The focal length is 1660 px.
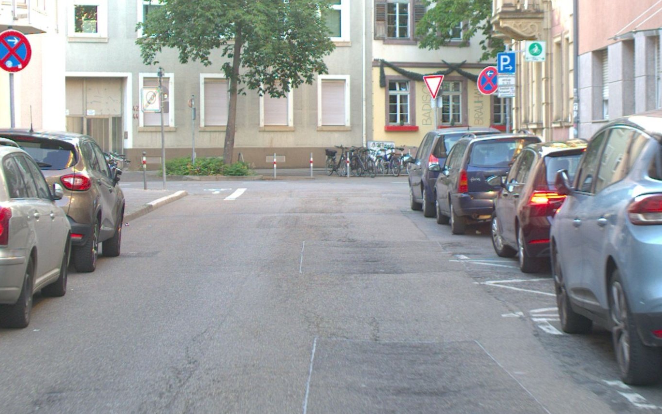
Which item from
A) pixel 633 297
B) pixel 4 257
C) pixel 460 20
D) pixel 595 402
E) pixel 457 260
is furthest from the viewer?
pixel 460 20

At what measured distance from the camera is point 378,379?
10.4 metres

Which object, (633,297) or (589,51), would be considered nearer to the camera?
(633,297)

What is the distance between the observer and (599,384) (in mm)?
10150

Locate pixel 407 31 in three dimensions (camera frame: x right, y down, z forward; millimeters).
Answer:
(3219, -7367, 69845)

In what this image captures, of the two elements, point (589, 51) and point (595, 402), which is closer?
point (595, 402)

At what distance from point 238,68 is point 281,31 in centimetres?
895

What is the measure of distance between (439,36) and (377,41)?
2.81m

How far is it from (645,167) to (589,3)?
86.5 feet

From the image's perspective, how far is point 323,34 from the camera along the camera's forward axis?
2358 inches

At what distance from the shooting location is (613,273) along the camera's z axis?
11020 millimetres

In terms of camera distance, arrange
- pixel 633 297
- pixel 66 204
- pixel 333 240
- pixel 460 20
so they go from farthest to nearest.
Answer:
pixel 460 20 → pixel 333 240 → pixel 66 204 → pixel 633 297

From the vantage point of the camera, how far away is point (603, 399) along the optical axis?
9522 millimetres

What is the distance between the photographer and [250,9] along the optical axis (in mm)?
57231

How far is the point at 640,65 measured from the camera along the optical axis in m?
30.4

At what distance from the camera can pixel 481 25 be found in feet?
213

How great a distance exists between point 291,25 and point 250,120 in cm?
403

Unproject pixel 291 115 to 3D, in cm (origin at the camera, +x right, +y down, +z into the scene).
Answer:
(-162, -370, 6730)

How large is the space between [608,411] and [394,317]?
192 inches

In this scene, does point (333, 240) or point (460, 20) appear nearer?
point (333, 240)

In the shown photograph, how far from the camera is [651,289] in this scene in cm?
956

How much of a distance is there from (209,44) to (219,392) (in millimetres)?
49714

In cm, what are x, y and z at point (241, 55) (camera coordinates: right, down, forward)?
(-360, -604, 6626)
